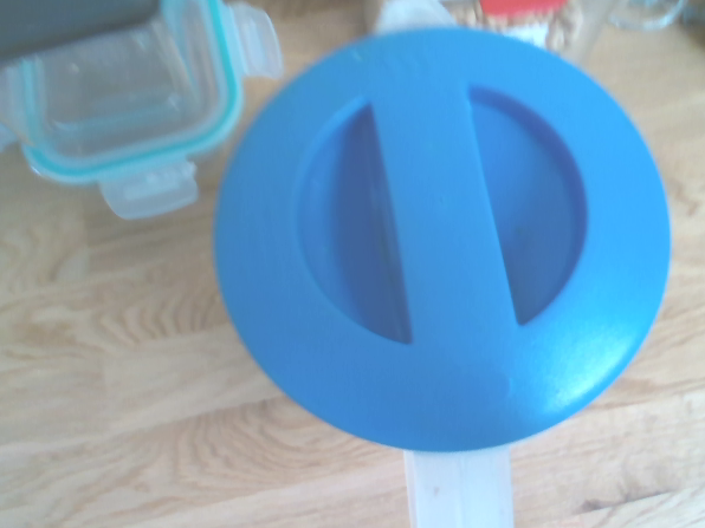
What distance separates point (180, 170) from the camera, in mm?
410 millimetres.
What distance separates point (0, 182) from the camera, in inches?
18.4 inches.
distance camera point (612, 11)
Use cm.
48.4 centimetres.
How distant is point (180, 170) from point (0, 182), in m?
0.142 metres.
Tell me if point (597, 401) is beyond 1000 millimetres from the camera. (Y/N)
N.
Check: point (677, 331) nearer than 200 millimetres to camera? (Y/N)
N.
